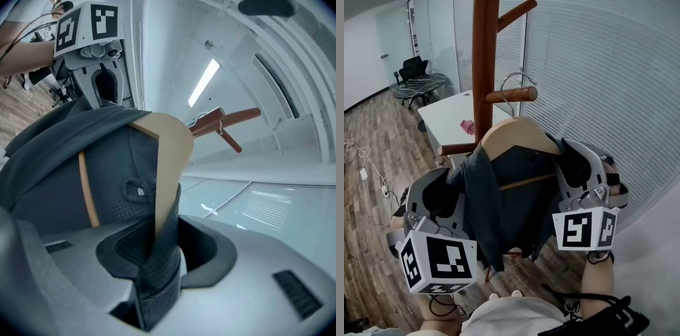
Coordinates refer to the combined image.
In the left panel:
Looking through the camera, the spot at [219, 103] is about 55.0 in away.
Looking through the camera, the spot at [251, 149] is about 49.7 in away.
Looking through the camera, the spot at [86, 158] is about 4.6 in away.
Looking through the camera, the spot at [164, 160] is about 4.4 in away.
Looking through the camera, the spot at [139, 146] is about 4.9 in away.
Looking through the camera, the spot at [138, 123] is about 5.0 in away.
